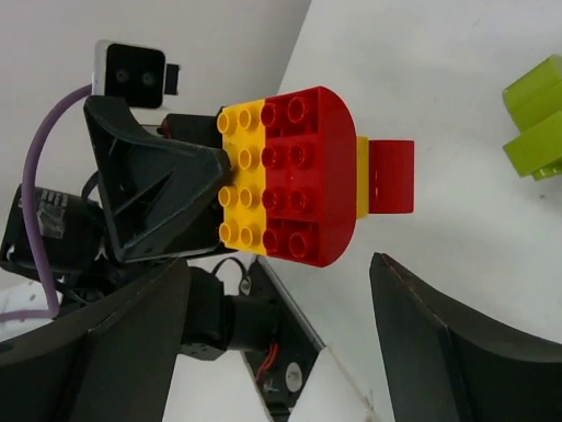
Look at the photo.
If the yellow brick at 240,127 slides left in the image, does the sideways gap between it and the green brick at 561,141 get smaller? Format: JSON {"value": "no"}
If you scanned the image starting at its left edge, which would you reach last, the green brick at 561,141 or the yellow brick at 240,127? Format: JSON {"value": "the green brick"}
